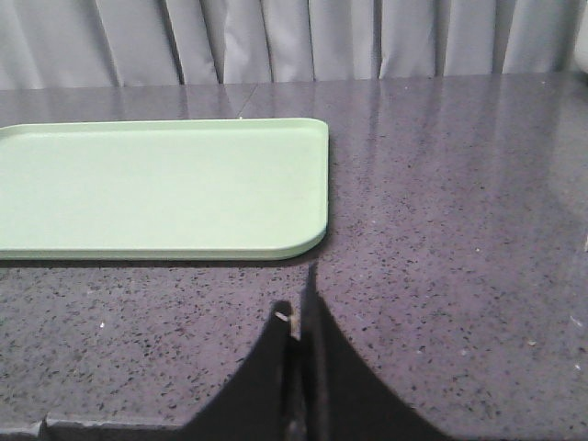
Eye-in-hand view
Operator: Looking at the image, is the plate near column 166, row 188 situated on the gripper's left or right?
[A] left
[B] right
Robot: [A]
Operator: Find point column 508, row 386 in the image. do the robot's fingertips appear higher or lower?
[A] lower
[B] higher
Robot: [B]
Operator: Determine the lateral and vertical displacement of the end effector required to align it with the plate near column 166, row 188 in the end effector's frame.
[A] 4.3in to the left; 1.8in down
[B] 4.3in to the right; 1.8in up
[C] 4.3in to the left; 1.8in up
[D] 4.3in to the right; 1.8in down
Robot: [A]
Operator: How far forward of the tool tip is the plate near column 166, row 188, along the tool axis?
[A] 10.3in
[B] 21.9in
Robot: [A]
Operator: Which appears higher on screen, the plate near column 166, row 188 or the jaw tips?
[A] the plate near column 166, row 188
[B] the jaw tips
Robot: [A]
